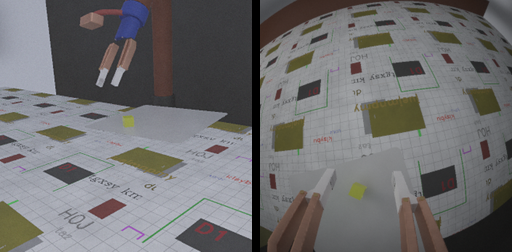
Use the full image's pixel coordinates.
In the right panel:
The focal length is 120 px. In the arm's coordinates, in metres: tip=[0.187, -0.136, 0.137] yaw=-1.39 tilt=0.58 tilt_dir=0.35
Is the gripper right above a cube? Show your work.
Cube: at (357, 190)
Where the gripper would land: (373, 170)
Gap right in the image ≈ -0.027 m
Gap up in the image ≈ -0.040 m
Image right, in the arm's axes = (cos(yaw), sin(yaw)) = (cos(-1.39), sin(-1.39)) = (0.180, -0.984)
Image up, in the arm's axes = (-sin(yaw), cos(yaw)) = (0.984, 0.180)
Move = gap right × image right + gap up × image up = -0.027 × (0.180, -0.984) + (-0.040) × (0.984, 0.180) = (-0.044, 0.019) m
New position = tip + move = (0.187, -0.136) + (-0.044, 0.019) = (0.143, -0.117) m
Length of the move = √((-0.044)² + 0.019²) = 0.048 m
Lined up (within 0.02 m)? 0.048 ≥ 0.02, so no
